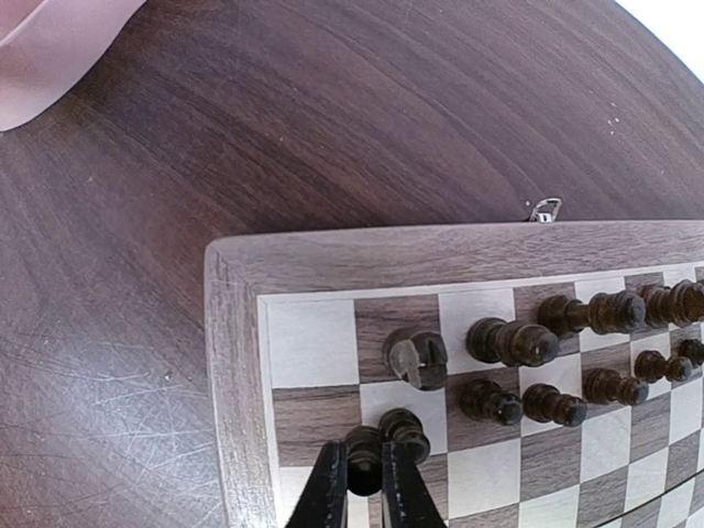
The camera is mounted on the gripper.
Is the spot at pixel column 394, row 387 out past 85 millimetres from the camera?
yes

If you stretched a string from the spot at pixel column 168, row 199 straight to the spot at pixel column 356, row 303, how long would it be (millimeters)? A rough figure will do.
101 millimetres

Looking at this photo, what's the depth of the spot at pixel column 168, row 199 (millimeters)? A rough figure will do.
157 millimetres

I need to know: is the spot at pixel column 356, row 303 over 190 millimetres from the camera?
no

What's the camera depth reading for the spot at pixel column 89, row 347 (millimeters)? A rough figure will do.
142 millimetres

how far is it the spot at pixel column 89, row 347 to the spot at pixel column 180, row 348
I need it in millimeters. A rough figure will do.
51 millimetres

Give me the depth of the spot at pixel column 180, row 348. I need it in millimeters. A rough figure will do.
146 millimetres

